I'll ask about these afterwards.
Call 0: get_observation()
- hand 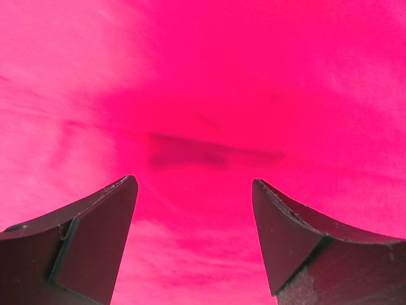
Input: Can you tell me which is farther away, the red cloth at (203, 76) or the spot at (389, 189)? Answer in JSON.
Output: {"result": "spot at (389, 189)"}
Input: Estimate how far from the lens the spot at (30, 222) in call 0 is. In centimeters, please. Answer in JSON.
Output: {"result_cm": 8.2}
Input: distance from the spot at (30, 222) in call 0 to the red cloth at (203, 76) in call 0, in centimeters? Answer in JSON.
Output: {"result_cm": 11.2}
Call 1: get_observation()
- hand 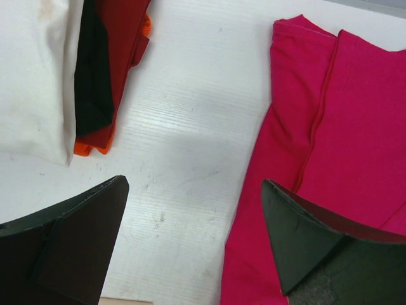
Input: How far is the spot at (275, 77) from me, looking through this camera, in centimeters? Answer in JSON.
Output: {"result_cm": 27.2}
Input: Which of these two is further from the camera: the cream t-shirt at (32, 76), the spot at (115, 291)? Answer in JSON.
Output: {"result": "spot at (115, 291)"}
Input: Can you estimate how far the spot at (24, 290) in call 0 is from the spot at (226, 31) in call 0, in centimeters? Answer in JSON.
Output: {"result_cm": 14.0}
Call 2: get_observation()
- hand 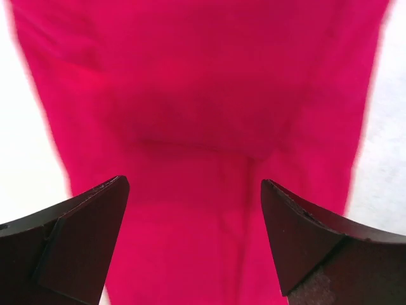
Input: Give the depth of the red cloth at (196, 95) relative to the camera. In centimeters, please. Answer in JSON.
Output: {"result_cm": 13.8}
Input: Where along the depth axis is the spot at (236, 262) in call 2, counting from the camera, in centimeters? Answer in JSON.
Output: {"result_cm": 17.6}
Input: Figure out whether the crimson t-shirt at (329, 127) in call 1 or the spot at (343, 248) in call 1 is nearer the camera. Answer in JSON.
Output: {"result": "spot at (343, 248) in call 1"}
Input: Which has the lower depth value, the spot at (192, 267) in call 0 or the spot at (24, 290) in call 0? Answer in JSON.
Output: {"result": "spot at (24, 290) in call 0"}
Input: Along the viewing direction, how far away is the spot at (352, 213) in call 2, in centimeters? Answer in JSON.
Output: {"result_cm": 22.2}
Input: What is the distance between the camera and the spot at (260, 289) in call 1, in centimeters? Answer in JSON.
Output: {"result_cm": 30.5}
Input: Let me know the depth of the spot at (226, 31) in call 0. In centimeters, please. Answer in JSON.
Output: {"result_cm": 13.8}
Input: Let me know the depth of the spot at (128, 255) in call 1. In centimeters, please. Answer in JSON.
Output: {"result_cm": 30.7}
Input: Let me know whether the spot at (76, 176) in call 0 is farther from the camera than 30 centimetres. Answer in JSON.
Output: {"result": false}
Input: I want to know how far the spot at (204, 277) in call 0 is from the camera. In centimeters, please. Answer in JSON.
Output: {"result_cm": 21.9}
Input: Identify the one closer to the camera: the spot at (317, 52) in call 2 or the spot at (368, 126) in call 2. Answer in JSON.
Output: {"result": "spot at (317, 52) in call 2"}
